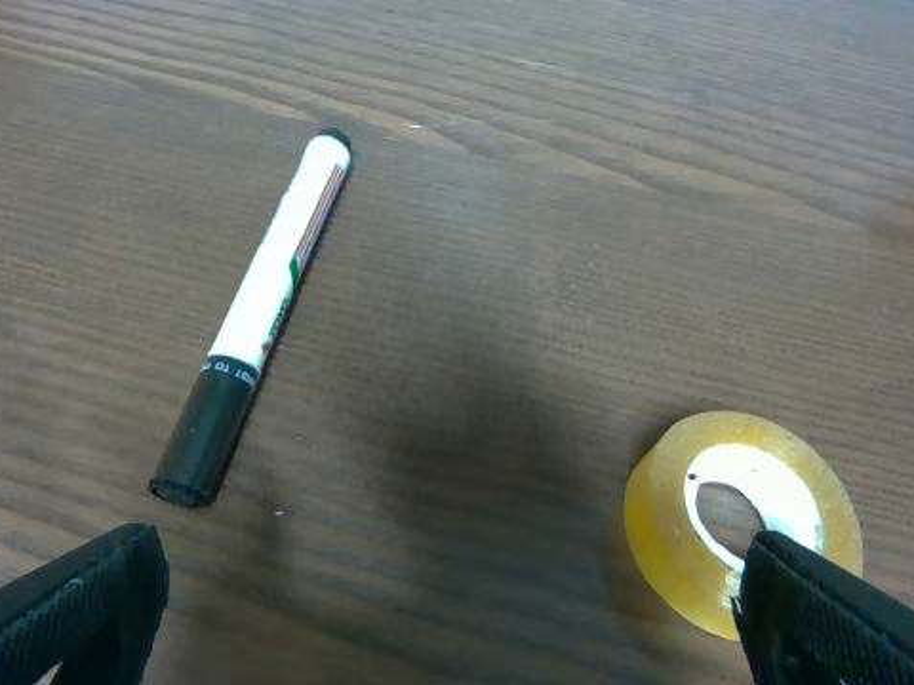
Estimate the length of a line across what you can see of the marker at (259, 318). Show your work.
True span ≈ 1.5 cm
Edges: (231, 306), (278, 327)
Apparent span = √((278 - 231)² + (327 - 306)²) = 51 px
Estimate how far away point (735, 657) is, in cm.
15.3
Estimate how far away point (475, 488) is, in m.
0.171
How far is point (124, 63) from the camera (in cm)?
25.6
